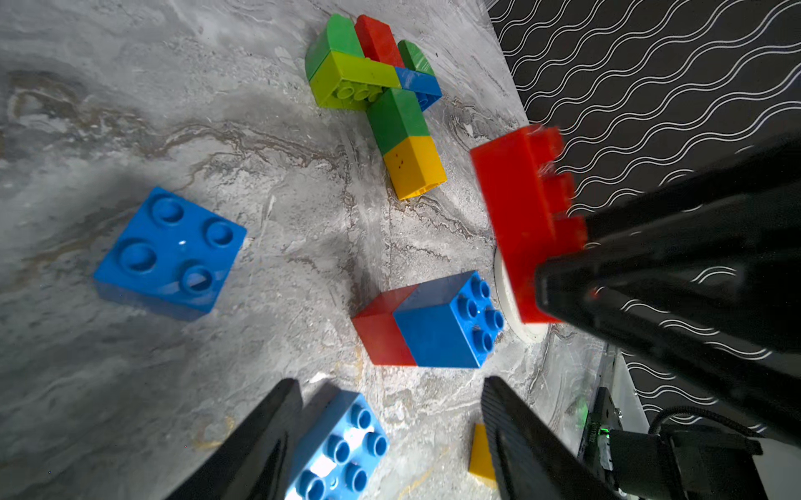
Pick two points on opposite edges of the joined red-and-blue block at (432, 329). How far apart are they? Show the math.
Real size ~ 8.4 cm
Edges: (364, 346), (501, 312)
Size in pixels = sqrt((501 - 364)**2 + (346 - 312)**2) = 141 px
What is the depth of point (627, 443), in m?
0.345
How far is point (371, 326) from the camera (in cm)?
16.5
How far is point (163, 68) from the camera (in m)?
0.140
